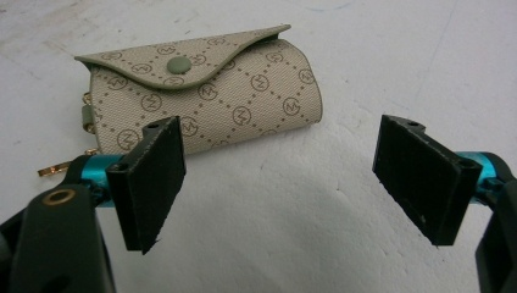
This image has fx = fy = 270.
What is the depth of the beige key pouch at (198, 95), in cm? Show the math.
Real span ≈ 10.8 cm
Edge pixels: (83, 112), (314, 78)
Span in pixels = √((314 − 83)² + (112 − 78)²) = 233 px
Depth = focal length × real span ÷ span in pixels = 270 × 10.8 ÷ 233 = 12.5 cm
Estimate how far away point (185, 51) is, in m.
0.122
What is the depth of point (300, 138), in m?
0.139
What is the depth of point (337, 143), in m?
0.138
